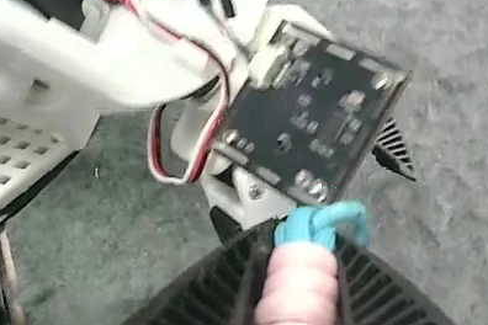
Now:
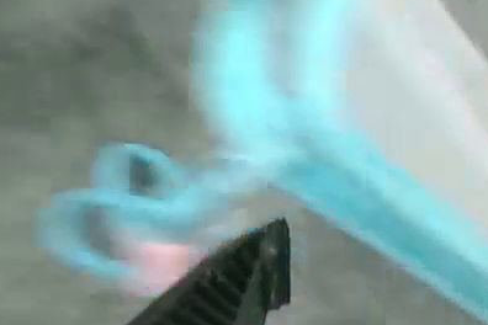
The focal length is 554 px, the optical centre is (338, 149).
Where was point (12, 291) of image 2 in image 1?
hidden
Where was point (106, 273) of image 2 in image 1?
hidden
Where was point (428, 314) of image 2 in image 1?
out of view
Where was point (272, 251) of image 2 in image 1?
on the gripper
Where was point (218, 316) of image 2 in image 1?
on the gripper
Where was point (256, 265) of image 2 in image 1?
on the gripper
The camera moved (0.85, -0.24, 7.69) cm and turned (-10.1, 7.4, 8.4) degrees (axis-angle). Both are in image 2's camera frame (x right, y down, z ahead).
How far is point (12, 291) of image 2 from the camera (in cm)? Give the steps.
In image 1: hidden, so can't triangulate
Depth ≈ 20.8 cm
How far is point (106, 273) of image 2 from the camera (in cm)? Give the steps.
In image 1: hidden, so can't triangulate
Depth ≈ 22.3 cm
